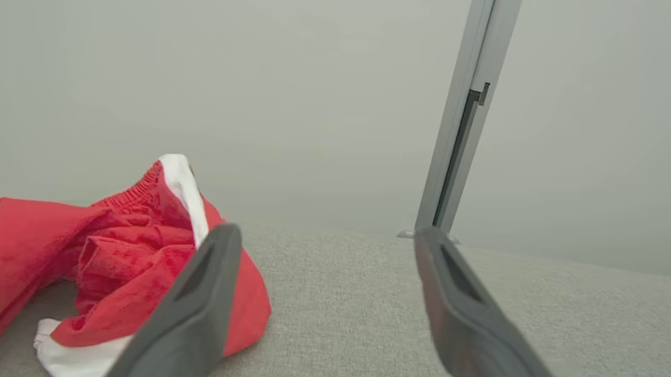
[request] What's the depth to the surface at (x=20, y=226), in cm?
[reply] Maybe 24.9 centimeters.
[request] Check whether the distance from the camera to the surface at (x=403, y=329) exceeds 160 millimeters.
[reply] Yep.
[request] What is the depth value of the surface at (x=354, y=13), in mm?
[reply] Depth: 671 millimeters.
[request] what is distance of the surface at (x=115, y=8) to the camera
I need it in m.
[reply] Around 0.679 meters.
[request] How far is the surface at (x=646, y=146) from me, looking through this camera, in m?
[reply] Approximately 0.730 meters.
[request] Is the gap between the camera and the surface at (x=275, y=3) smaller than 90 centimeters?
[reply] Yep.
